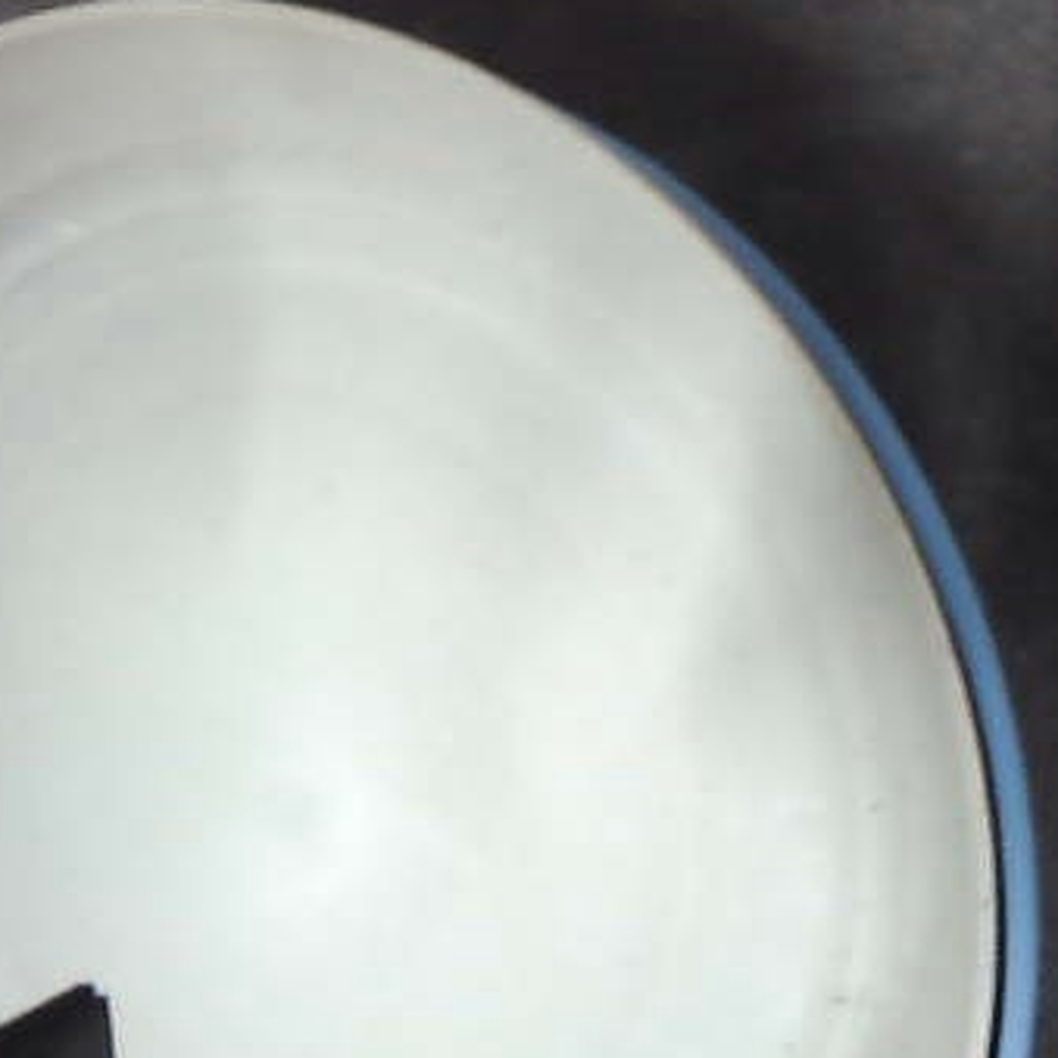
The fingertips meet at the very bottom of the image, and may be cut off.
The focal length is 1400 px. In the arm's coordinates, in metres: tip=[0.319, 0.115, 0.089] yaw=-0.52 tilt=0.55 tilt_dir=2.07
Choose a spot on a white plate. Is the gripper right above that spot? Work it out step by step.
White plate: pixel (251, 553)
Spot straight below the gripper: (835, 901)
Offset right in the picture ≈ -0.091 m
Offset up in the picture ≈ 0.041 m
Picture right, in the arm's axes = (cos(yaw), sin(yaw)) = (cos(-0.52), sin(-0.52)) = (0.868, -0.497)
Picture up, in the arm's axes = (-sin(yaw), cos(yaw)) = (0.497, 0.868)
Move = offset right × picture right + offset up × picture up = -0.091 × (0.868, -0.497) + 0.041 × (0.497, 0.868) = (-0.059, 0.081) m
Goal = tip + move = (0.319, 0.115) + (-0.059, 0.081) = (0.260, 0.196) m
Distance to move = √((-0.059)² + 0.081²) = 0.100 m
Lined up (within 0.02 m)? 0.100 ≥ 0.02, so no
